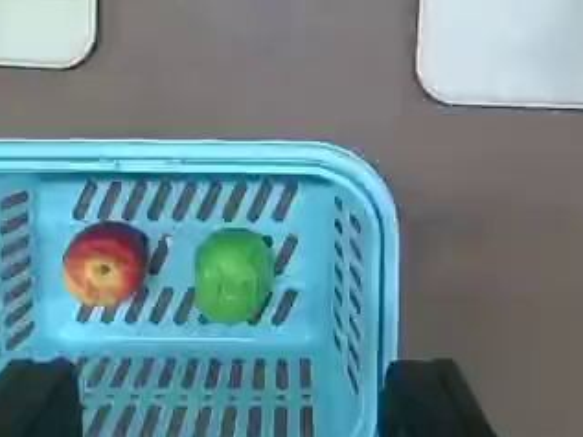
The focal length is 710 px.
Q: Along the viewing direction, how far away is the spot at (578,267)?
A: Around 62.8 cm
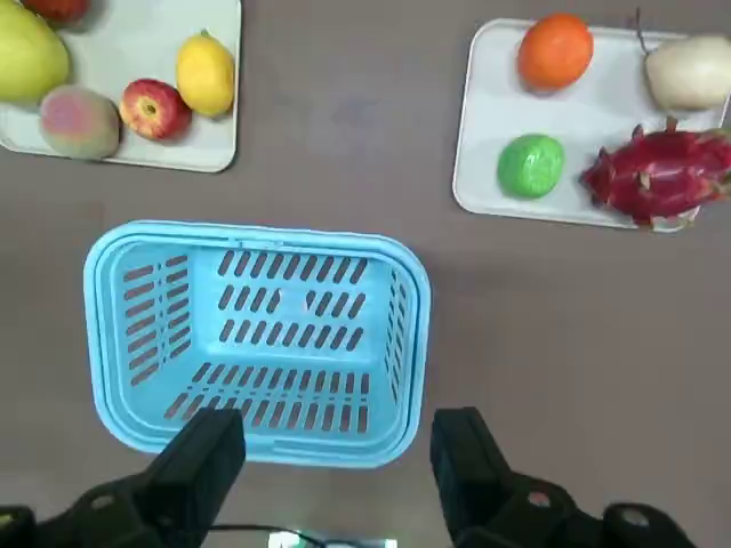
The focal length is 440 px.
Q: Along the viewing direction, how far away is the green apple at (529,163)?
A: Around 47.8 cm
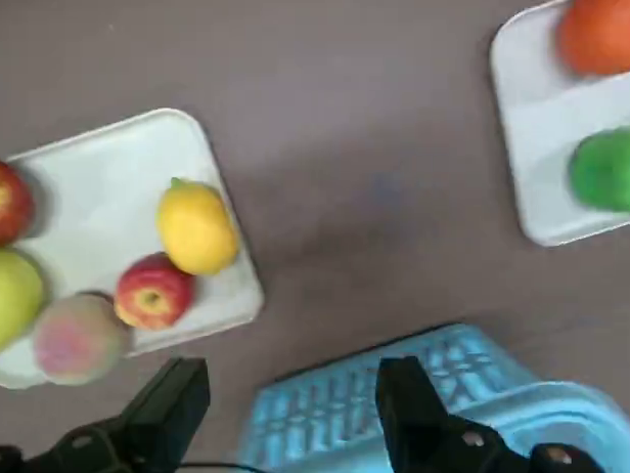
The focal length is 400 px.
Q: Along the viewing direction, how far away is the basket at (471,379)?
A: Around 31.2 cm
